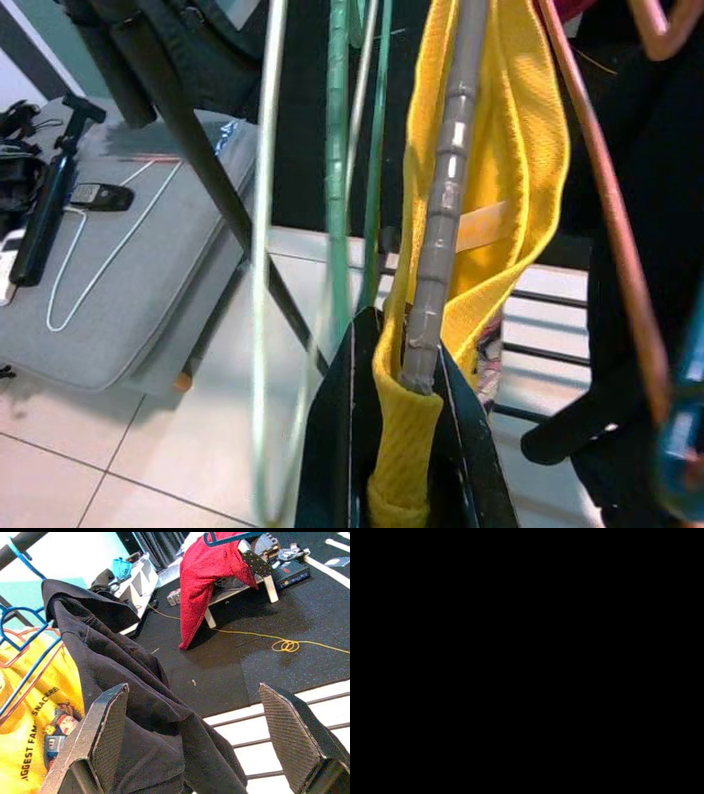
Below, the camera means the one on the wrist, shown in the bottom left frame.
I want the one farther from the camera, the red cloth at (210, 580) or the point at (116, 756).
Comparing how far the red cloth at (210, 580) and the point at (116, 756) are from the camera, the farther is the red cloth at (210, 580).
how far away is the point at (59, 583) from the camera in this shot
The picture puts the point at (59, 583) at a depth of 289 millimetres.
How far is it from the red cloth at (210, 580) over to the point at (303, 721)?
Measured point to point, the red cloth at (210, 580) and the point at (303, 721) are 1299 millimetres apart.
